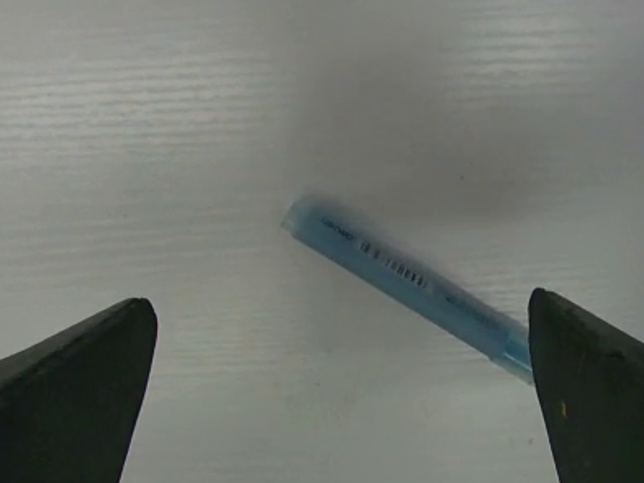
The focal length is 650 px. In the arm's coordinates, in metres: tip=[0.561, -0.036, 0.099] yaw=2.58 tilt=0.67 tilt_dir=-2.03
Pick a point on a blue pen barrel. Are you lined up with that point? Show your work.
Blue pen barrel: pixel (317, 223)
Going straight down, the gripper lands at: (361, 242)
Gap right in the picture ≈ -0.015 m
Gap up in the picture ≈ 0.006 m
Picture right, in the arm's axes = (cos(yaw), sin(yaw)) = (cos(2.58), sin(2.58)) = (-0.846, 0.533)
Picture up, in the arm's axes = (-sin(yaw), cos(yaw)) = (-0.533, -0.846)
Move = gap right × picture right + gap up × picture up = -0.015 × (-0.846, 0.533) + 0.006 × (-0.533, -0.846) = (0.009, -0.013) m
Target = tip + move = (0.561, -0.036) + (0.009, -0.013) = (0.570, -0.049) m
Distance to move = √(0.009² + (-0.013)²) = 0.016 m
Lined up (within 0.02 m)? 0.016 < 0.02, so yes
